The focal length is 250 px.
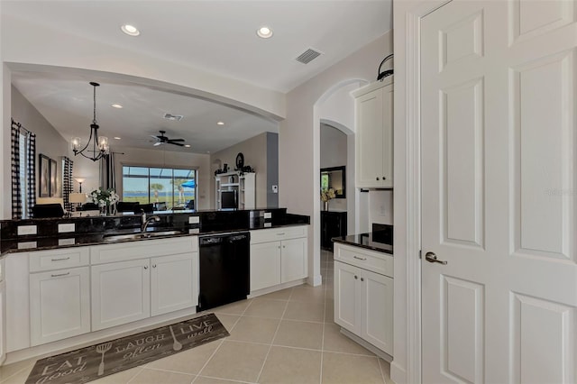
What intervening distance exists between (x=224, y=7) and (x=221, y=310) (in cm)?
307

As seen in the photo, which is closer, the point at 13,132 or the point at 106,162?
the point at 13,132

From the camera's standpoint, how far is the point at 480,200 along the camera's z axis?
1.42 m

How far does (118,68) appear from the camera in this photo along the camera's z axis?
9.00 feet

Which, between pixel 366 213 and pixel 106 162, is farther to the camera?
pixel 106 162

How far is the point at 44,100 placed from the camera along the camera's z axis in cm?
429

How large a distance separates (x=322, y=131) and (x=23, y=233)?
5568 mm

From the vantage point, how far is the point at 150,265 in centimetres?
251

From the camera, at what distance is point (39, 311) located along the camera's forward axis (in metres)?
2.05

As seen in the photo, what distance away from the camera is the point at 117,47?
2.73 metres

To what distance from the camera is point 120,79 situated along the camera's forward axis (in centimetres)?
291

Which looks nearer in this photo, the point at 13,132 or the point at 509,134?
the point at 509,134

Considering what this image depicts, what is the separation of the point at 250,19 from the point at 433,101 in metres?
1.79

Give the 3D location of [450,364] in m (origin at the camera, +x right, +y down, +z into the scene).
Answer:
(1.00, 1.07, 1.54)

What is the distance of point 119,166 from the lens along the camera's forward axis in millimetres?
8656

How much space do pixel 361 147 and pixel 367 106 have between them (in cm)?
36

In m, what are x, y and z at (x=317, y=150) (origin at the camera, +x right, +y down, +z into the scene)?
(0.43, -0.61, 3.69)

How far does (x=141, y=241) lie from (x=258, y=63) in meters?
2.45

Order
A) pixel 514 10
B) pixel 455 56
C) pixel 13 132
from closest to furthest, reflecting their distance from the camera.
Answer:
1. pixel 514 10
2. pixel 455 56
3. pixel 13 132

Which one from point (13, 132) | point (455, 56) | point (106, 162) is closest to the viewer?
point (455, 56)

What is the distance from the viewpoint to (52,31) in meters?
2.45

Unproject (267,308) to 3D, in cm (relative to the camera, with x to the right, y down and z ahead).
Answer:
(-25, 138, 296)

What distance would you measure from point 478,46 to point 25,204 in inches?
236
